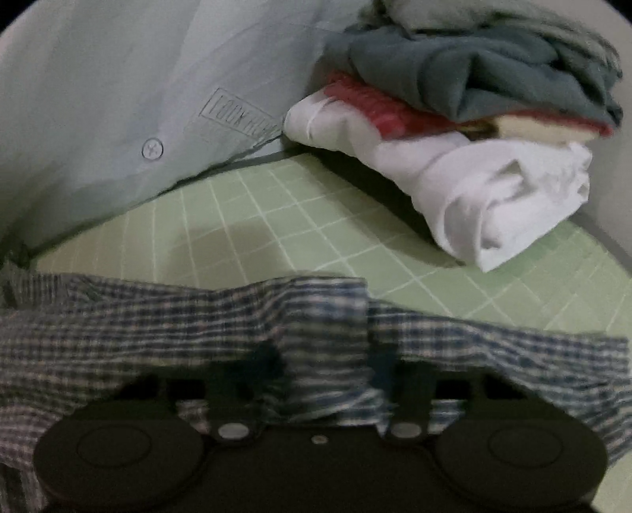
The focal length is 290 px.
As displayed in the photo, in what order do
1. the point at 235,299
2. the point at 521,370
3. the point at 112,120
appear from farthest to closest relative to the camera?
the point at 112,120 > the point at 235,299 > the point at 521,370

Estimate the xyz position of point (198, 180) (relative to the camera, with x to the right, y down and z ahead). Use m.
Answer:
(-0.157, -0.116, 0.343)

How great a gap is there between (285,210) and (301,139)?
3.93 inches

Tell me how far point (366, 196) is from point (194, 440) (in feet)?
0.92

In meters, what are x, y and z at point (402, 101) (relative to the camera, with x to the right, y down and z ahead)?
(0.052, -0.108, 0.160)

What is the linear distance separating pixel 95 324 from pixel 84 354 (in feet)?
0.10

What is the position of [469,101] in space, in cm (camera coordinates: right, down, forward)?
(7.7, -8.9, 12.1)

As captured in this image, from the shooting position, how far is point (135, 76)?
0.22 m

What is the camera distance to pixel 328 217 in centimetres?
27.1

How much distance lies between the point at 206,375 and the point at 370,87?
220 millimetres

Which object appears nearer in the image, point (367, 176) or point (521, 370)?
point (521, 370)

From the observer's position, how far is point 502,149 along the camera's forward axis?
131 mm

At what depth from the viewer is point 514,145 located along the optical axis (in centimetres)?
13.2

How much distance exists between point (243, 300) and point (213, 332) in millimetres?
28

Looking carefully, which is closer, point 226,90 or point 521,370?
point 521,370

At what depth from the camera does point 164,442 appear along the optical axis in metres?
0.05

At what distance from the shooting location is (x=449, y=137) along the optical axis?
151mm

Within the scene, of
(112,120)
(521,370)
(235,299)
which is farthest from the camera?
(112,120)

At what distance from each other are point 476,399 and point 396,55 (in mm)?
178

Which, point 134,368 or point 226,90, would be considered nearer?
point 134,368

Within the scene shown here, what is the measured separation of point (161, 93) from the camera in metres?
0.25

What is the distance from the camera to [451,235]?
15.6 cm

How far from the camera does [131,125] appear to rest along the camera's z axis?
25.3cm
